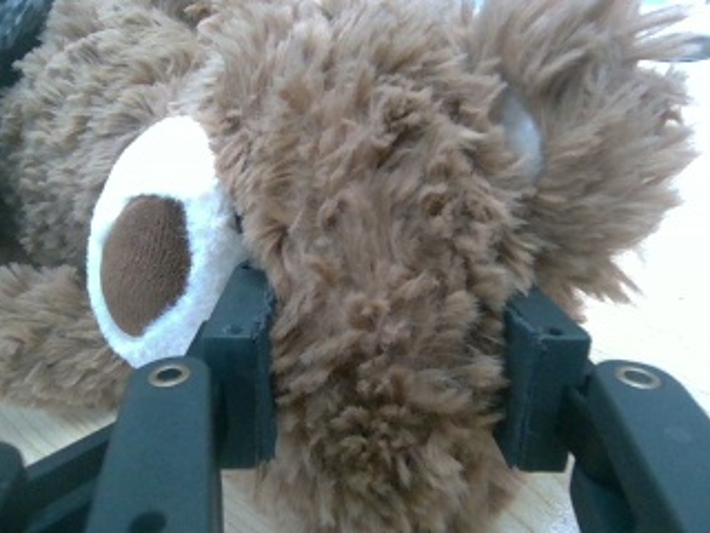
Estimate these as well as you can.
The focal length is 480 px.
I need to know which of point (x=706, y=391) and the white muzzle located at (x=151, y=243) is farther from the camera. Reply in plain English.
Of point (x=706, y=391) and the white muzzle located at (x=151, y=243), the camera is farther from point (x=706, y=391).
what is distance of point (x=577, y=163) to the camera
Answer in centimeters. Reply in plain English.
From the lens, point (x=577, y=163) is about 8.3 cm away.
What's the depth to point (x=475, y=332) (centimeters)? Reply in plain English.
Point (x=475, y=332) sits 8.0 cm from the camera.
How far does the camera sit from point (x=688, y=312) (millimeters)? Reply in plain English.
The z-distance from the camera to point (x=688, y=312) is 171 mm.
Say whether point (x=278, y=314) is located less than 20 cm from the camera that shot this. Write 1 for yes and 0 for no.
1
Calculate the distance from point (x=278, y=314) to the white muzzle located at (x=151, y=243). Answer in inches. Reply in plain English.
The actual distance between point (x=278, y=314) and the white muzzle located at (x=151, y=243) is close to 1.3 in.
